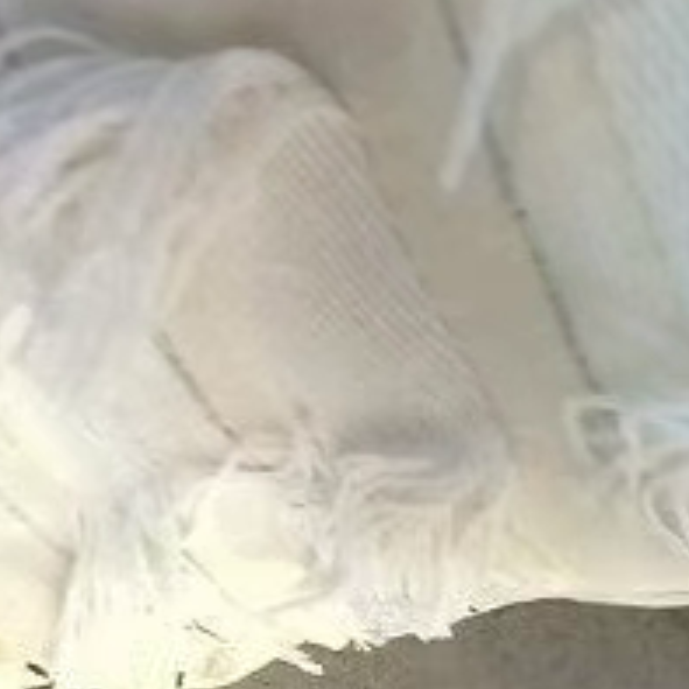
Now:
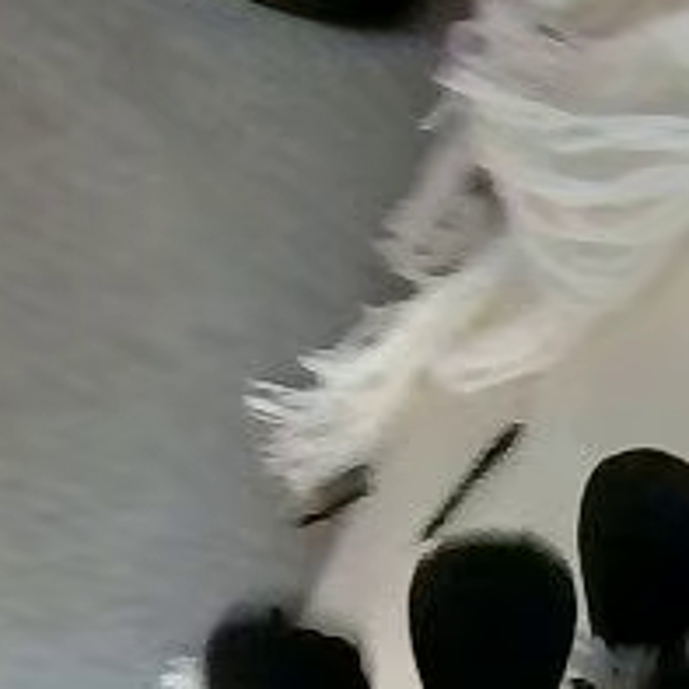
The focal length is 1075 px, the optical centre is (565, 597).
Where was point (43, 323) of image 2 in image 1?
out of view
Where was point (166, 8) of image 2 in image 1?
out of view
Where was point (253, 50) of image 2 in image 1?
out of view
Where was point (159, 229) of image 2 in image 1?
out of view
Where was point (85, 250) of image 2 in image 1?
out of view
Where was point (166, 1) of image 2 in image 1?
out of view
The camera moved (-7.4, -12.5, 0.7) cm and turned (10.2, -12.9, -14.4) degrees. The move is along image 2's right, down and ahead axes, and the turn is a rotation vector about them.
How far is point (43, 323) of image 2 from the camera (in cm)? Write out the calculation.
Match in image 1: out of view, so can't triangulate
Depth by eye: about 33.2 cm
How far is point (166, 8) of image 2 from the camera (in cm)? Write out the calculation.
Match in image 1: out of view, so can't triangulate
Depth by eye: about 37.0 cm
